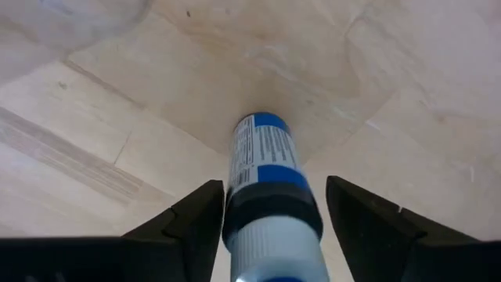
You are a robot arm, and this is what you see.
how far r the fingers from the blue-and-white label @ (266, 169)
Answer: The blue-and-white label @ (266, 169) is 2 centimeters away.
